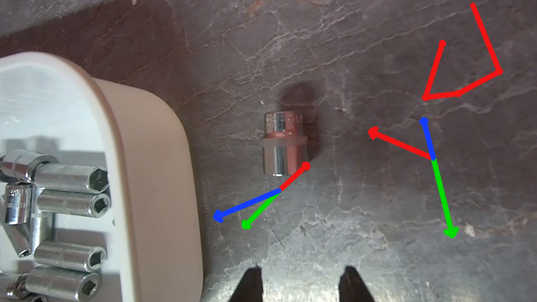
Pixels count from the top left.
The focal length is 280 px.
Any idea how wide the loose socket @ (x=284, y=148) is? Approx. 0.9 in
